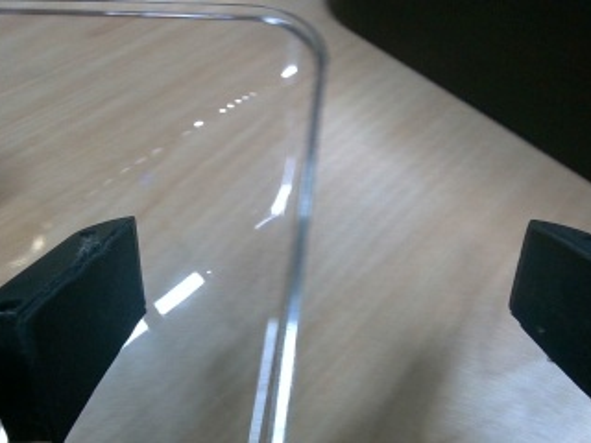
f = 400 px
Q: When you look at this picture and think about how far things are from the camera, which would you say is nearer, pixel (202,323) or pixel (329,56)?
A: pixel (202,323)
Q: If I'm looking through this camera, how far away is pixel (510,139) (inches)? A rough figure will do.
A: 6 inches
Q: Pixel (503,347) and pixel (580,250): which one is nearer to the camera?
A: pixel (580,250)
Q: Tell me the distance from the viewpoint to pixel (172,312). (in inches) A rough figure will do.
A: 5 inches
Q: Along the viewing direction, how far away is pixel (407,253) (inches)? A rough figure will do.
A: 5 inches
